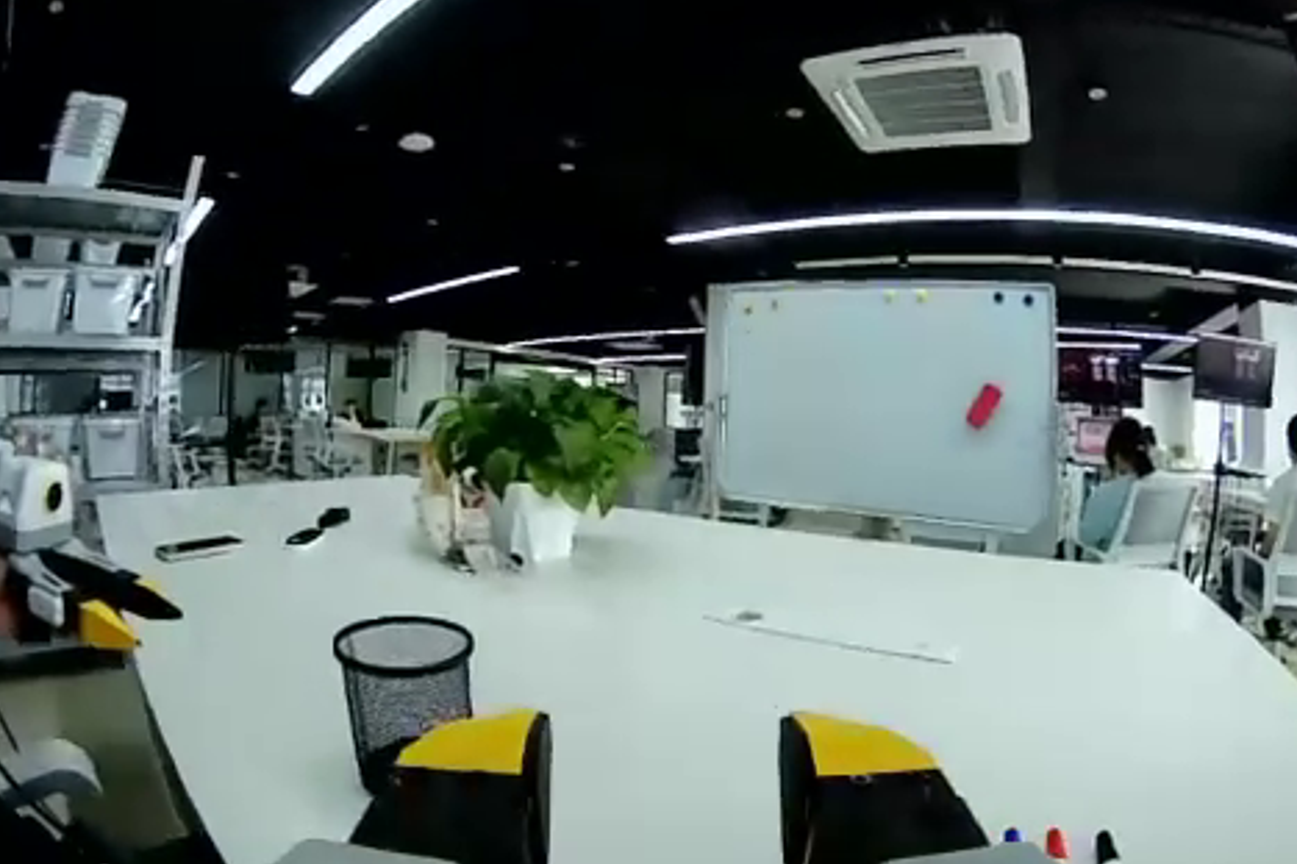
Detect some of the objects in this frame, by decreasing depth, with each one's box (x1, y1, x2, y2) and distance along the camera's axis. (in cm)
1. black monitor: [1058, 347, 1141, 408]; 258.1 cm
2. whiteboard: [708, 281, 1058, 531]; 130.1 cm
3. green potted plant: [422, 372, 650, 564]; 85.2 cm
4. black mesh pen holder: [333, 617, 475, 795]; 28.2 cm

